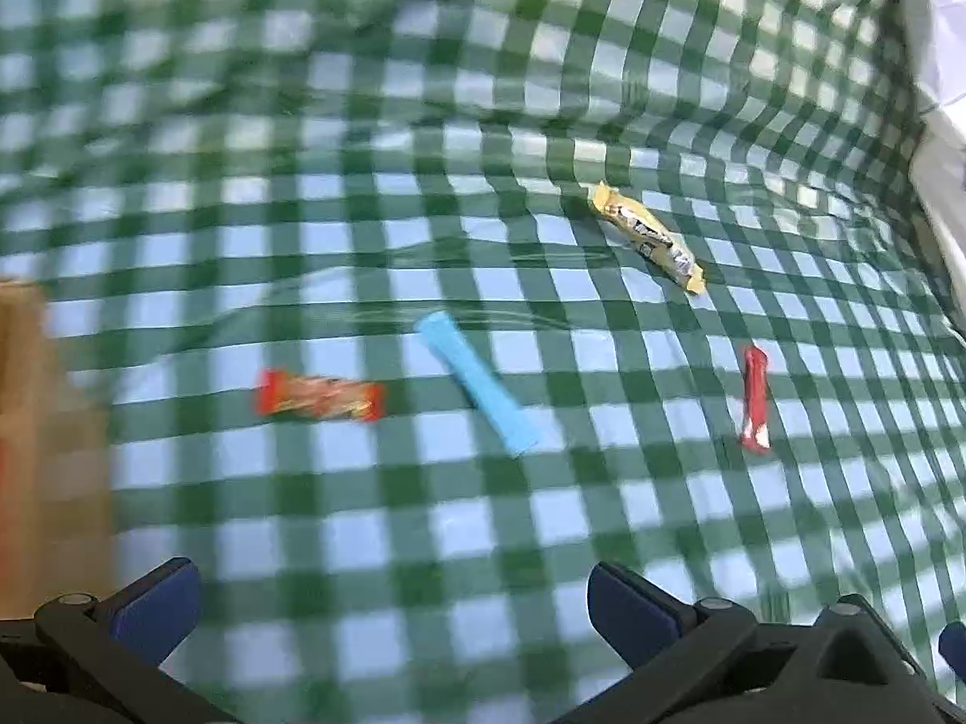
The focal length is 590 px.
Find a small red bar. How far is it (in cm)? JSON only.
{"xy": [753, 399], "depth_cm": 39.1}
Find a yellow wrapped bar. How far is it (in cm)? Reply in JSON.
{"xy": [648, 234], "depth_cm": 42.3}
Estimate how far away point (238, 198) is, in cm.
41.9
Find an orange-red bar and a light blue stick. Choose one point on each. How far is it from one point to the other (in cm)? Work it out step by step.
Orange-red bar: pixel (321, 395), depth ≈ 35.1 cm
Light blue stick: pixel (479, 381), depth ≈ 36.9 cm
Offset in the image plane ≈ 9.7 cm
Depth offset = 36.9 - 35.1 = 1.8 cm
Total distance = √(offset in the image plane² + depth offset²) = √(9.7² + 1.8²) = 9.9 cm
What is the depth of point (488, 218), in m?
0.44
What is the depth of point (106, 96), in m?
0.37
